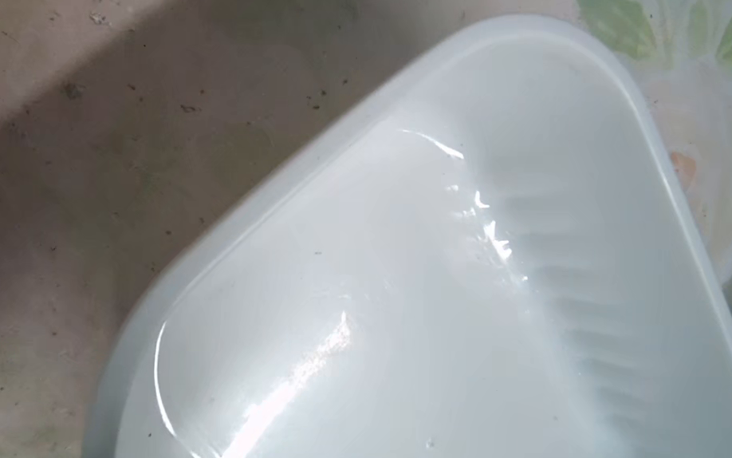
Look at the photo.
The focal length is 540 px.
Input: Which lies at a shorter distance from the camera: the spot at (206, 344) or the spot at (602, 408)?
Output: the spot at (206, 344)
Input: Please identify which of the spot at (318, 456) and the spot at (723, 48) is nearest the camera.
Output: the spot at (318, 456)
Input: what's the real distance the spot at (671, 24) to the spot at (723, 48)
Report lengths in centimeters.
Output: 4.3 centimeters
